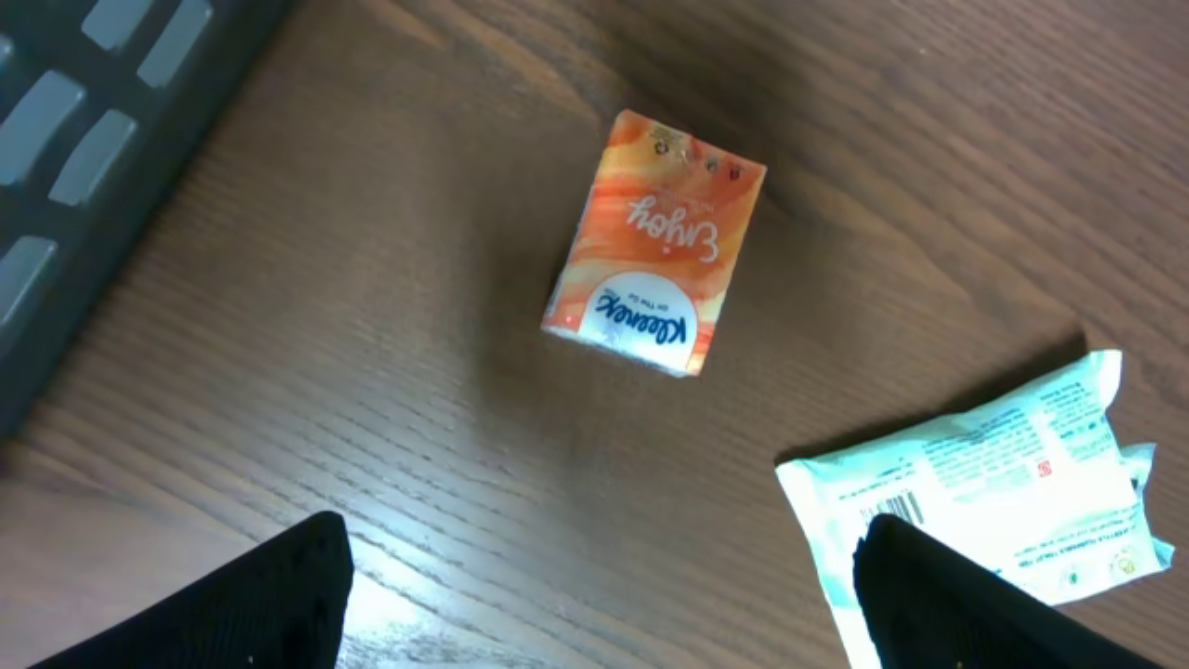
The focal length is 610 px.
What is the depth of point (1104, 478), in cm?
20.9
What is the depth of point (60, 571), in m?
0.190
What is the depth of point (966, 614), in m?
0.068
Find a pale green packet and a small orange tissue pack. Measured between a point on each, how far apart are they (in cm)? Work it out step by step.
Pale green packet: at (1009, 476), depth ≈ 20.8 cm
Small orange tissue pack: at (675, 192), depth ≈ 19.3 cm
Gap in the image plane ≈ 15.2 cm
Depth gap = 20.8 - 19.3 = 1.5 cm
Distance = √(gap in the image plane² + depth gap²) = √(15.2² + 1.5²) = 15.3 cm
